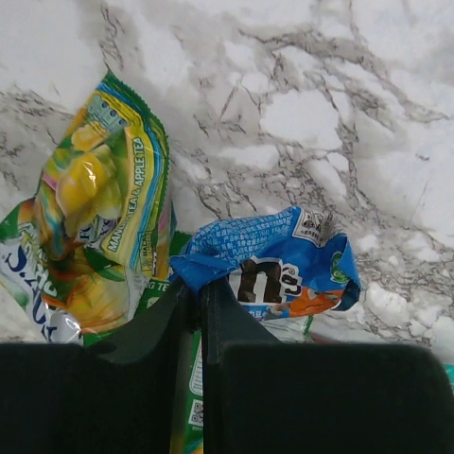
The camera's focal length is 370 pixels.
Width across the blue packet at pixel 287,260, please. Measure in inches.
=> 1.7
